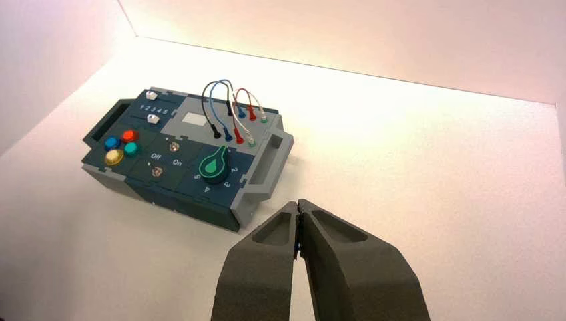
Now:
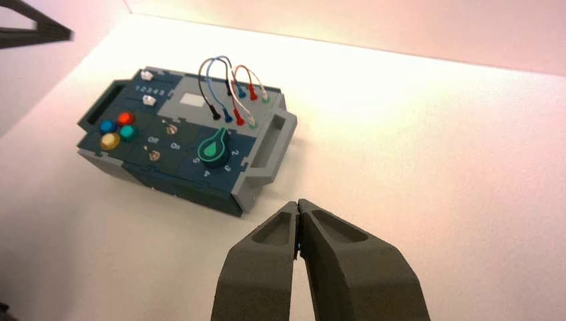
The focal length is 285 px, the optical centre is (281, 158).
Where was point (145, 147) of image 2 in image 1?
[148, 163]
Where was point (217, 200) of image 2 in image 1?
[217, 215]
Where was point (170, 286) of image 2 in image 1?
[167, 300]
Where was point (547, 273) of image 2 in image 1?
[533, 289]
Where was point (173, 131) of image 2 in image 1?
[175, 148]
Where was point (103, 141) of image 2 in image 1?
[107, 157]
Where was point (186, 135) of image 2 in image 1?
[188, 152]
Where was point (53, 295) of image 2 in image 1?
[49, 309]
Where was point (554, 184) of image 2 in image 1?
[537, 202]
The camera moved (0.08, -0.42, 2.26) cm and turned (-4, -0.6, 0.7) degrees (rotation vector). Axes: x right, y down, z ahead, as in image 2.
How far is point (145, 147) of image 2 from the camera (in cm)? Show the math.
Same point in image 1: (148, 163)
Lens distortion: small
Corrected for the turn = (148, 163) rotated by (4, 0.6, -0.7) degrees = (151, 145)
Shift in x = 151 - 145 = 6 px, too small to triangulate
Depth by eye ~ 46.5 cm
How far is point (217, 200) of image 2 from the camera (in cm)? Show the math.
Same point in image 1: (217, 215)
Lens distortion: small
Corrected for the turn = (217, 215) rotated by (4, 0.6, -0.7) degrees = (221, 195)
Shift in y = 195 - 200 = -5 px, too small to triangulate
Depth by eye ~ 42.6 cm
